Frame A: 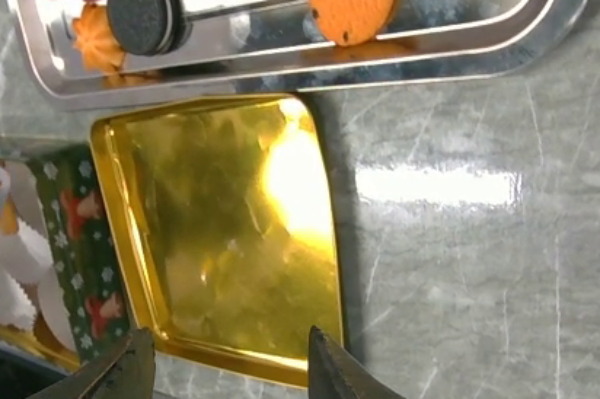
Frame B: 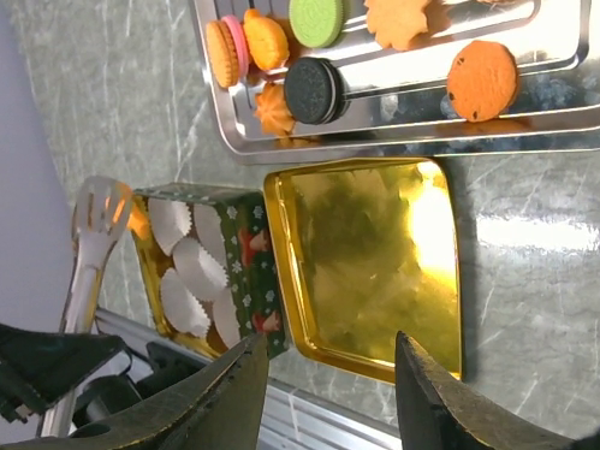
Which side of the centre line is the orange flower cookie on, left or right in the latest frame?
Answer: Right.
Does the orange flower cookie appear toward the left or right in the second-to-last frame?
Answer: Left.
